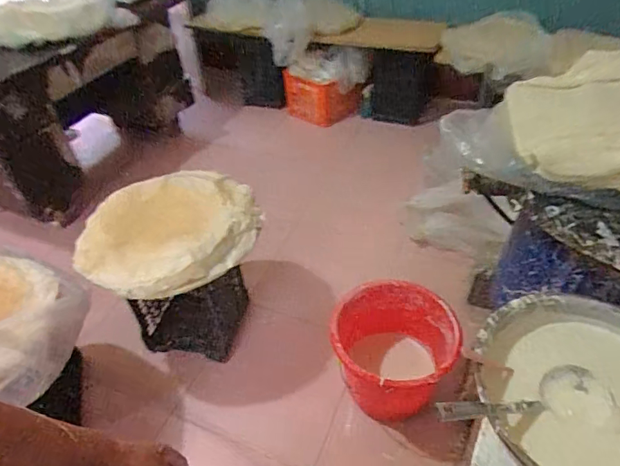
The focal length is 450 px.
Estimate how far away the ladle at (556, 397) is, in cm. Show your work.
Edge pixels: (435, 404), (619, 413)
Physical span ~ 31.3 cm
Span in pixels = sqrt((619 - 435)**2 + (413 - 404)**2) = 184 px
Depth = focal length * physical span / span in pixels = 450 * 31.3 / 184 = 76.5 cm
